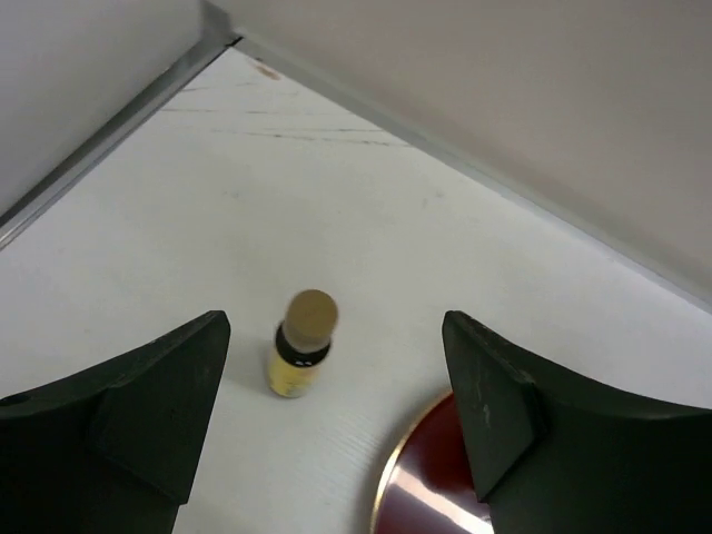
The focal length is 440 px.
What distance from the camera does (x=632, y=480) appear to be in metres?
0.054

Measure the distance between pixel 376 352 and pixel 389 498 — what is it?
0.389 feet

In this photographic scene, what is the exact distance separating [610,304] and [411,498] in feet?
1.002

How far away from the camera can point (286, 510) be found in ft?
1.060

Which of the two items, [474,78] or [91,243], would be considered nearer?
[91,243]

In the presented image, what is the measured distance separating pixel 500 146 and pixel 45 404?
0.512 meters

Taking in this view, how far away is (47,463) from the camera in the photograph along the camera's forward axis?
6.2cm

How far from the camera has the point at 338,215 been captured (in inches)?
17.47

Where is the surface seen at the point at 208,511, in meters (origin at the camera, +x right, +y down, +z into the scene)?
(-0.101, 0.173, 0.313)

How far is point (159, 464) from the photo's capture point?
0.317 feet

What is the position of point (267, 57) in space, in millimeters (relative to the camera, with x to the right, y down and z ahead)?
(-98, -264, 527)

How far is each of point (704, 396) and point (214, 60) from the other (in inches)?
25.86

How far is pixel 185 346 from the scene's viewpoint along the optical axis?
111 mm

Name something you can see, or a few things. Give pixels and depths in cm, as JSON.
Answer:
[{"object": "tan cap", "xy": [312, 316], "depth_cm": 23.3}]

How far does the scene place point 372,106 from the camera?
1.722 ft

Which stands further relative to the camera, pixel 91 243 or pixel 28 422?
pixel 91 243

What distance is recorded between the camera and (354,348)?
387 millimetres

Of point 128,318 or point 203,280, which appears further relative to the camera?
point 203,280
